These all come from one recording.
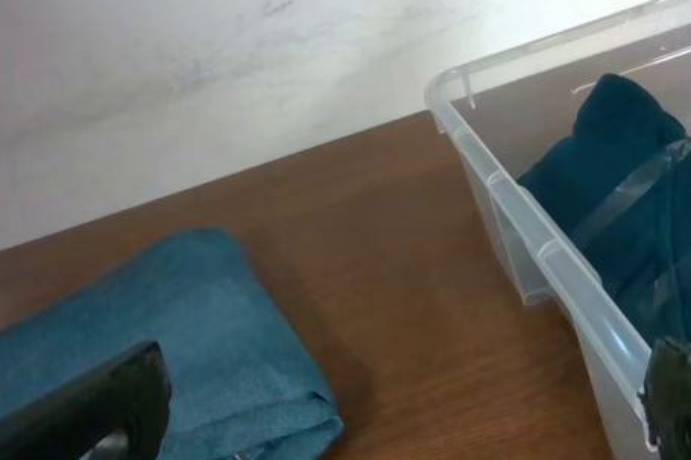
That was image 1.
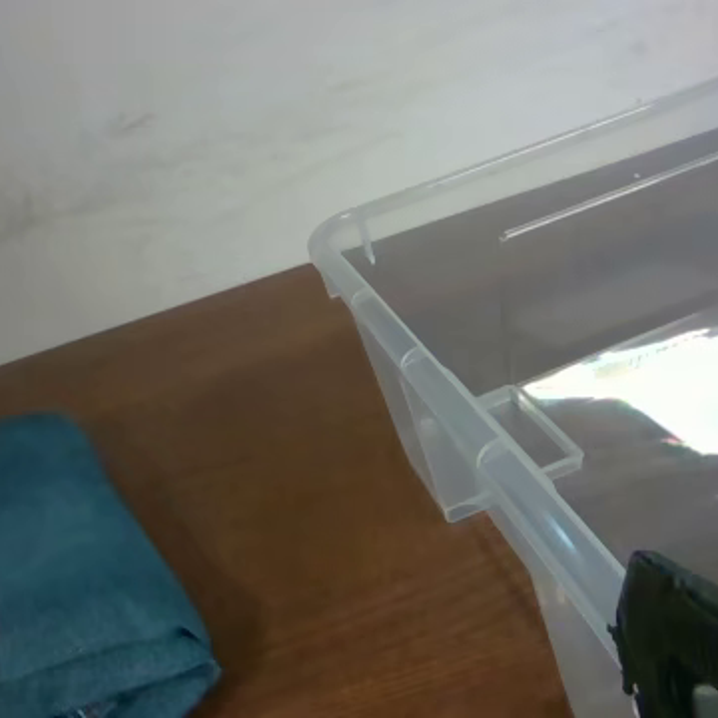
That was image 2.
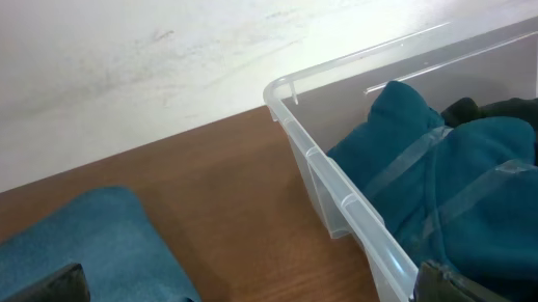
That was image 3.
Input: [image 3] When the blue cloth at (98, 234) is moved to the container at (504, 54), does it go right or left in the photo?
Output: right
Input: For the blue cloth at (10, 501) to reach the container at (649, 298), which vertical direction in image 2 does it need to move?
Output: up
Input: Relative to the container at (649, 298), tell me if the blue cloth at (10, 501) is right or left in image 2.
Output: left
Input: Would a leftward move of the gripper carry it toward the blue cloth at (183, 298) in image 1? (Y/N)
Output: Y
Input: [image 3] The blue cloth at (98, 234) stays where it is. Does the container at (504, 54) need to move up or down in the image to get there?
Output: down
